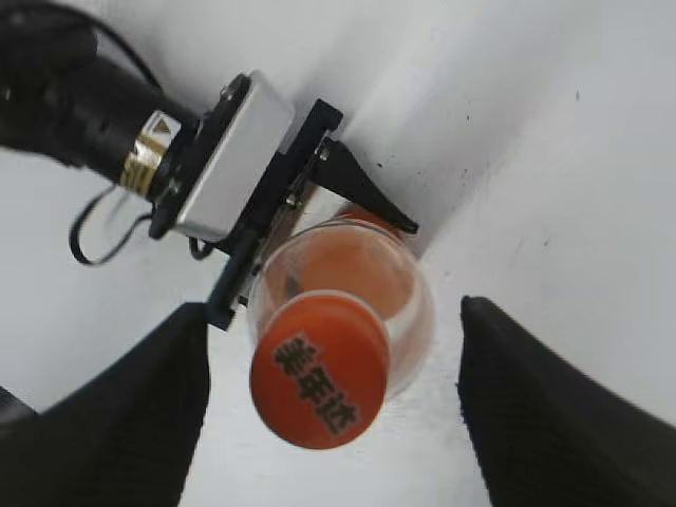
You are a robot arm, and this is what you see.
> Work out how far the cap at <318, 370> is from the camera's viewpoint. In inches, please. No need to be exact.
4
